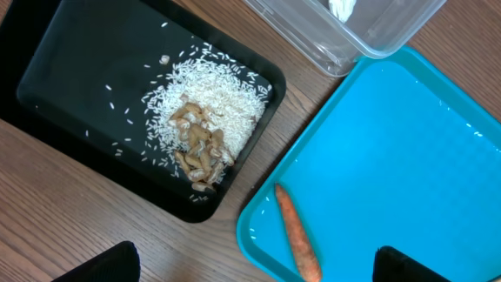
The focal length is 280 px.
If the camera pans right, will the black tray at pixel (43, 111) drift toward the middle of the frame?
No.
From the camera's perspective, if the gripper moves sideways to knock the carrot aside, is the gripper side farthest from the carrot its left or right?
Left.
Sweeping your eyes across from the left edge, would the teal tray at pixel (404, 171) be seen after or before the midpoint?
After.
